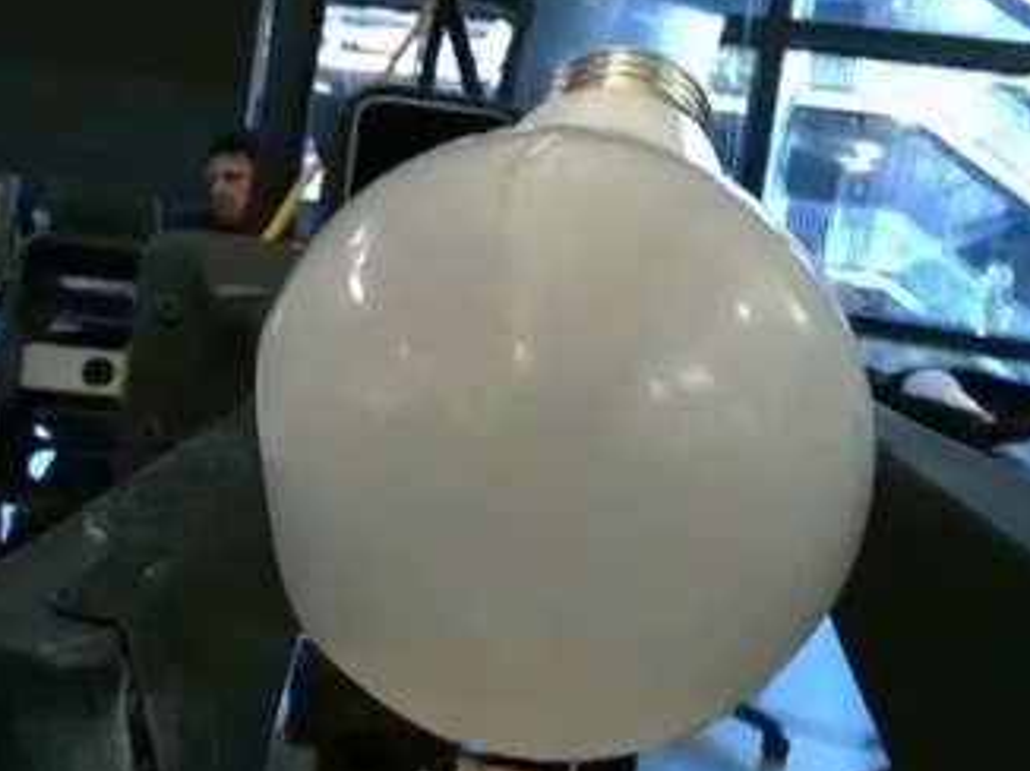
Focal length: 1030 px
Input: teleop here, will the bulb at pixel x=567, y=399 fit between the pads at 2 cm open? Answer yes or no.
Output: No
